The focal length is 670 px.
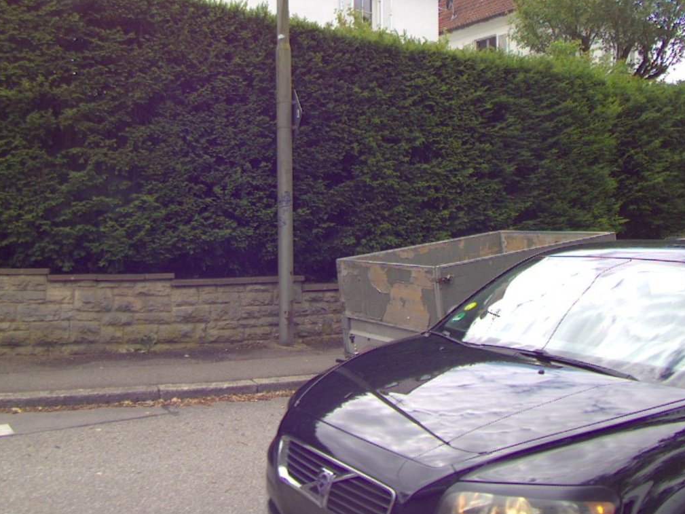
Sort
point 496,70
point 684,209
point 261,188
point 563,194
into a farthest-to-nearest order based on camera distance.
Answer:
point 684,209 → point 563,194 → point 496,70 → point 261,188

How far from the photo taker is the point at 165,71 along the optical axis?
6.98 meters

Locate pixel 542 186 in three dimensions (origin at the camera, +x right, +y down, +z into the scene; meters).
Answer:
(2.96, -1.03, 10.50)

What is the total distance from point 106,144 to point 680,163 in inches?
428

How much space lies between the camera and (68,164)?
7195mm

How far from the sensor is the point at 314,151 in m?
8.11

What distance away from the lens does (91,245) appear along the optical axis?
6.83 meters

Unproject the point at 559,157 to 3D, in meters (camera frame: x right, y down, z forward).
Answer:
(3.26, -1.47, 10.70)

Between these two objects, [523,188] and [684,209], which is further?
[684,209]

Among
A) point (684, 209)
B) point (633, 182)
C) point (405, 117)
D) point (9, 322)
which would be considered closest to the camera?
point (9, 322)

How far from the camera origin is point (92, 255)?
23.3 ft

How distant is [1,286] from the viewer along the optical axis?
648 cm

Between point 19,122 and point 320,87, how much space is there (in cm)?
361

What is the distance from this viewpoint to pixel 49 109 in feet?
25.3

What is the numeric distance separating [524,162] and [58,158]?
6.63 m

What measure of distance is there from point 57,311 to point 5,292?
1.83 feet

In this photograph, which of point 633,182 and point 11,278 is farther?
point 633,182

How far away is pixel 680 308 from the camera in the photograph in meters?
4.85

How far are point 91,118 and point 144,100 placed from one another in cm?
88

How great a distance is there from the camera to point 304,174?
807 centimetres

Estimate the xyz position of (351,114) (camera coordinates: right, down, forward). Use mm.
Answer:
(91, -1723, 8410)

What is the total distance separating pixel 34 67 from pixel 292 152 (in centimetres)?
306

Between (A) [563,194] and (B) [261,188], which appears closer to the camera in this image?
(B) [261,188]
